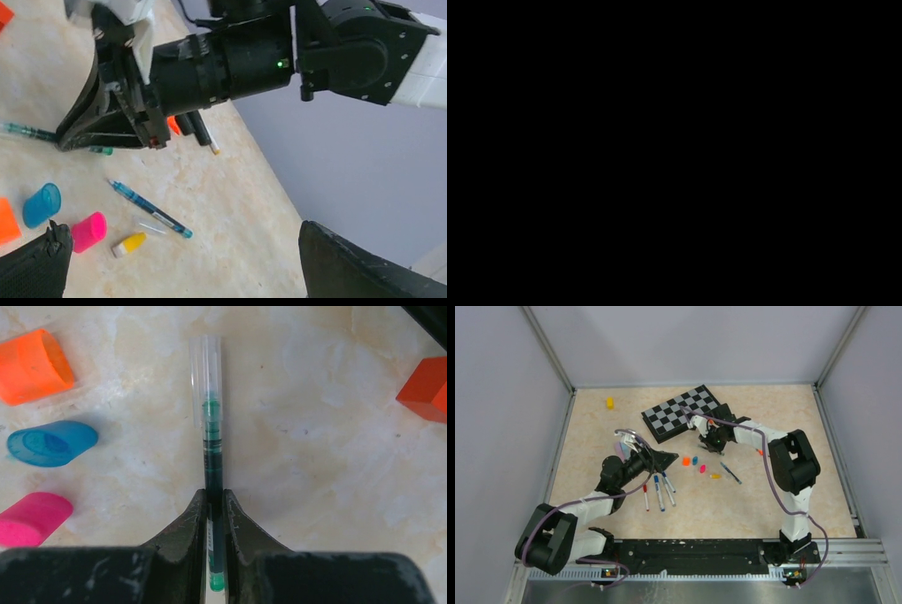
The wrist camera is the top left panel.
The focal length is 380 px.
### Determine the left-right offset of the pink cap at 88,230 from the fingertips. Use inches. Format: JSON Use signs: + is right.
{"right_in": -3.1}

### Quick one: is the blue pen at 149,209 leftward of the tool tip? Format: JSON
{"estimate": true}

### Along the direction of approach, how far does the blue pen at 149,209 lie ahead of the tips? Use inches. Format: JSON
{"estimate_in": 6.4}

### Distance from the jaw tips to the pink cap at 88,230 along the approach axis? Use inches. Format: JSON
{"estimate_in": 3.4}

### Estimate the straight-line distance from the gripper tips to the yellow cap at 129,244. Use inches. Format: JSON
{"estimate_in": 8.6}

